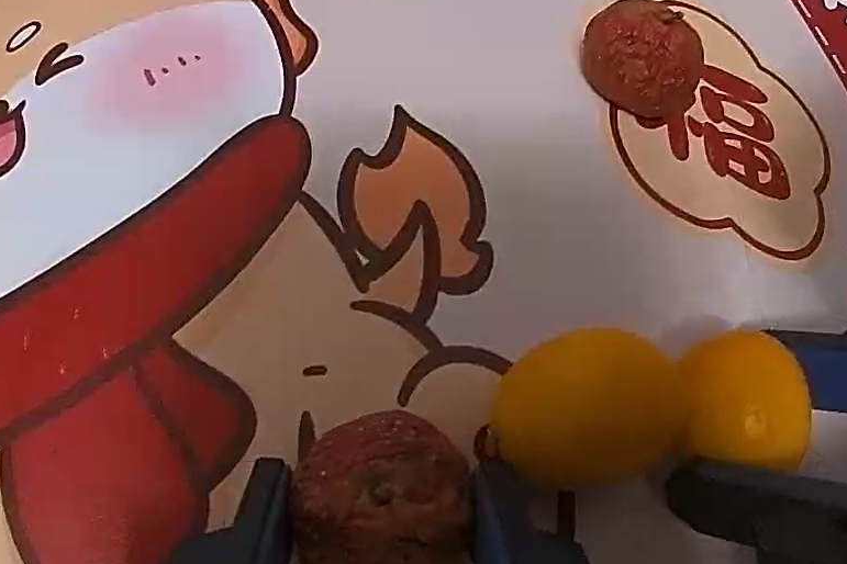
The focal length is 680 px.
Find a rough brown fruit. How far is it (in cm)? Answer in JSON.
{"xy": [377, 509], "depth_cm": 10.7}
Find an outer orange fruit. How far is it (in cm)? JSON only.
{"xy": [749, 410], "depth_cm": 11.4}
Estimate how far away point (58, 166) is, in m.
0.151
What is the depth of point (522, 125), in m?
0.163
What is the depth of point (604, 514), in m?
0.131
